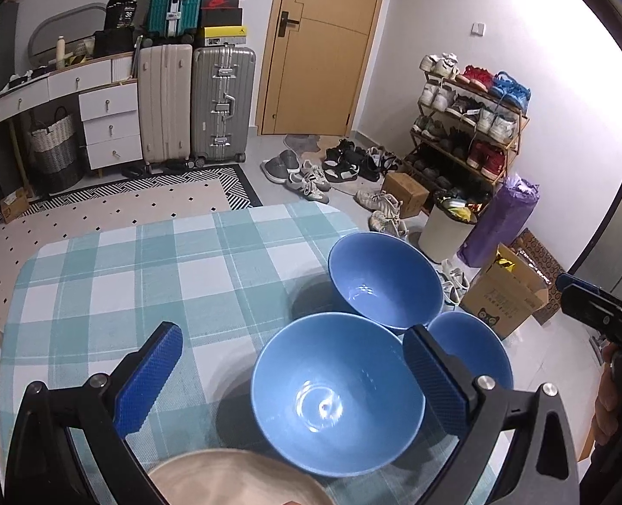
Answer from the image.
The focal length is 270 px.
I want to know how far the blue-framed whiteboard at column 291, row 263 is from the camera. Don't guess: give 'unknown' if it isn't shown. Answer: unknown
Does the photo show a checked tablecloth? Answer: yes
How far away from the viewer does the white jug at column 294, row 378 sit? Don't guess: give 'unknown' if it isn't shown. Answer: unknown
